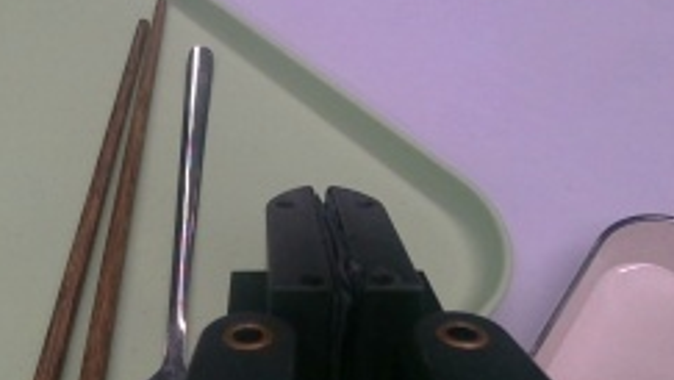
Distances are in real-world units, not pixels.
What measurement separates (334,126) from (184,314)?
0.093 metres

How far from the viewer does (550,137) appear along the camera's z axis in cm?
25.2

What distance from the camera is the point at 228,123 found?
22.6cm

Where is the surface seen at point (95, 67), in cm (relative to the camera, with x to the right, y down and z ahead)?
(-9.7, -4.9, 23.4)

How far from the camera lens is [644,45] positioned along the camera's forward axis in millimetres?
298

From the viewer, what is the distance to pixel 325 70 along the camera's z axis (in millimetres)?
256

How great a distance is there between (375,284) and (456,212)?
14.0 cm

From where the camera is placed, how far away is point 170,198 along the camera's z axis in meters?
0.202

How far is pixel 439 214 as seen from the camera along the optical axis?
0.705 feet

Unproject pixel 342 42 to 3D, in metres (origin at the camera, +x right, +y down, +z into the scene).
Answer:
(0.002, -0.065, 0.269)

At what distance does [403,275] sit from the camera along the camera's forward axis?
8.0 centimetres

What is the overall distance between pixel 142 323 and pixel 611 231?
0.150m

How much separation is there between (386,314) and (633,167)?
8.05 inches

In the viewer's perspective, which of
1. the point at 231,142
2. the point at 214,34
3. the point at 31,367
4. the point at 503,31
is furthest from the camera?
the point at 503,31

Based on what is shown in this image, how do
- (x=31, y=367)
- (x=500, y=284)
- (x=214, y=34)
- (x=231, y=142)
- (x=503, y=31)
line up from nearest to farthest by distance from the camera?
(x=31, y=367), (x=500, y=284), (x=231, y=142), (x=214, y=34), (x=503, y=31)

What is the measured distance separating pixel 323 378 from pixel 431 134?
0.578 ft

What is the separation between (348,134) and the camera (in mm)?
230

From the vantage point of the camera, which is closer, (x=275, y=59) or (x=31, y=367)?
(x=31, y=367)

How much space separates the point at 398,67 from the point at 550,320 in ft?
0.417

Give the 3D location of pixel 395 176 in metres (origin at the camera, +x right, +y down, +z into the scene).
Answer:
(0.020, -0.005, 0.223)

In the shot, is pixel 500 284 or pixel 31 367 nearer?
pixel 31 367

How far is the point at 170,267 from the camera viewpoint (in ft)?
0.613

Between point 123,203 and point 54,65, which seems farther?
point 54,65
